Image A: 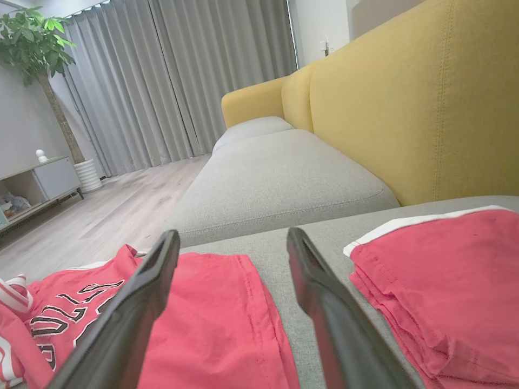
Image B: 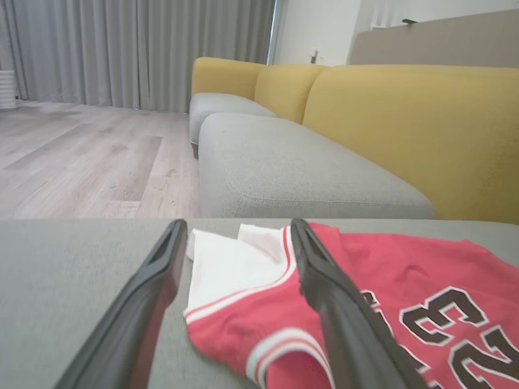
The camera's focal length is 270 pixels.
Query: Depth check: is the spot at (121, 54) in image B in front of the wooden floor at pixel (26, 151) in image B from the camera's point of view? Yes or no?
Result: no
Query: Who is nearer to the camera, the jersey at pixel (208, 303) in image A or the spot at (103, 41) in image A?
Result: the jersey at pixel (208, 303) in image A
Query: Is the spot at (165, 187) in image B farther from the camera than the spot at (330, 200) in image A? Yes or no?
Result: yes
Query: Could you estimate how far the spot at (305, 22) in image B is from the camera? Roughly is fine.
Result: about 237 cm
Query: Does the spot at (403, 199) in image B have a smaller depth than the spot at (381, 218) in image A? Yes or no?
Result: no
